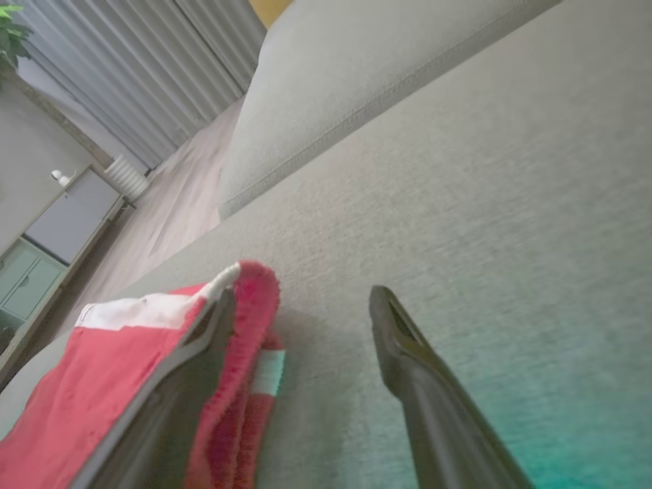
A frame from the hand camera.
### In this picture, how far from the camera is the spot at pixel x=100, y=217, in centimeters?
approximately 243.6 centimeters

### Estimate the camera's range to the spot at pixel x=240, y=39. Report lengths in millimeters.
approximately 3148 millimeters

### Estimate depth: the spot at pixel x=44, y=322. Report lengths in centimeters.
approximately 213.5 centimeters

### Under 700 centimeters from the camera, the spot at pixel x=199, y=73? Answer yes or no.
yes

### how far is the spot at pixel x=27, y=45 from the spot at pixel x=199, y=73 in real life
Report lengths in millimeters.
approximately 1624 millimeters

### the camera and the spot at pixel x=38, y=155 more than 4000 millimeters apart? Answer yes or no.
no

